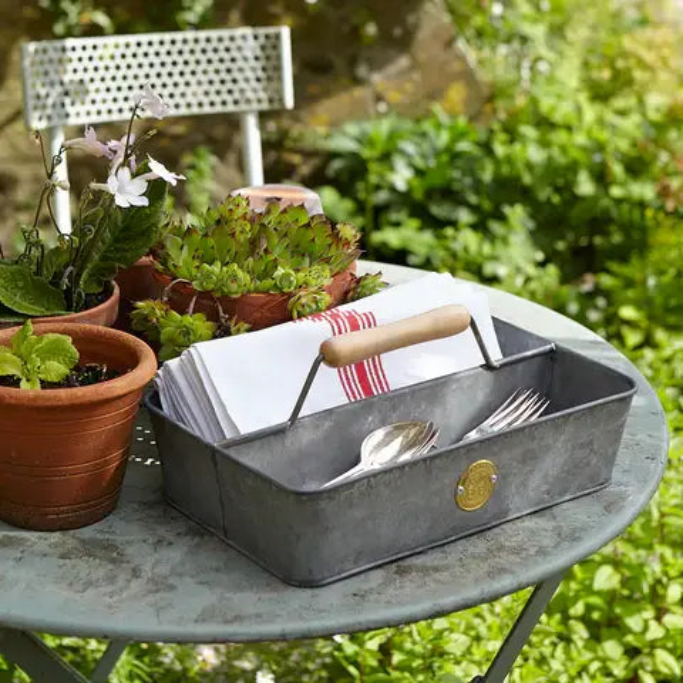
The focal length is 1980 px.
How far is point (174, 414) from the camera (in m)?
1.413
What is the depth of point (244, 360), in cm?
142.8
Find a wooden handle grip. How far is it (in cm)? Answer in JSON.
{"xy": [394, 336], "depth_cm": 139.6}
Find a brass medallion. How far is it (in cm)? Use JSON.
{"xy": [475, 485], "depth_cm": 134.9}
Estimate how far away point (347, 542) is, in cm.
130.2
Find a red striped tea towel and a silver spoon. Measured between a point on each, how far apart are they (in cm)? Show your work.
Red striped tea towel: pixel (292, 347), depth ≈ 145.0 cm
Silver spoon: pixel (392, 446), depth ≈ 141.8 cm
Difference in the image plane ≈ 10.1 cm
Depth difference = 145.0 - 141.8 = 3.2 cm
Distance = sqrt(difference in the image plane^2 + depth difference^2) = sqrt(10.1^2 + 3.2^2) = 10.6 cm
